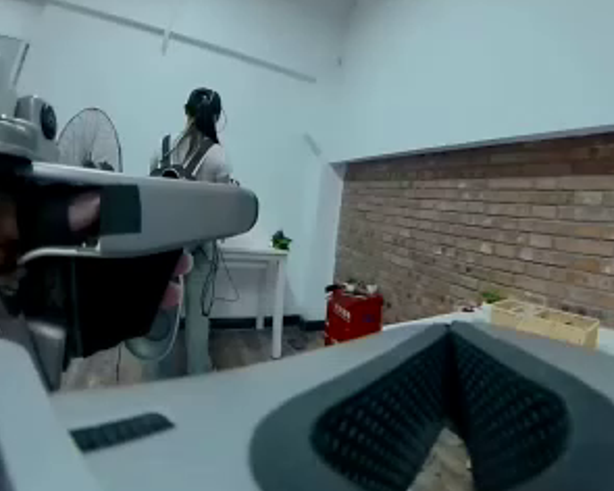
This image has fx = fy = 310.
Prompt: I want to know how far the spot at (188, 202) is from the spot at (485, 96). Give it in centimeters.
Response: roughly 131.5 centimeters

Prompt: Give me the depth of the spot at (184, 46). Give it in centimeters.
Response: roughly 222.0 centimeters

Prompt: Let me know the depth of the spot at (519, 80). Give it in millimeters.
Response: roughly 874 millimeters

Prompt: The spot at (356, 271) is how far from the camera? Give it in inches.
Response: roughly 91.5 inches

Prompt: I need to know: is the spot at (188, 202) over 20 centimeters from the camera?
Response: no

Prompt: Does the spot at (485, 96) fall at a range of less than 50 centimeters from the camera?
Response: no

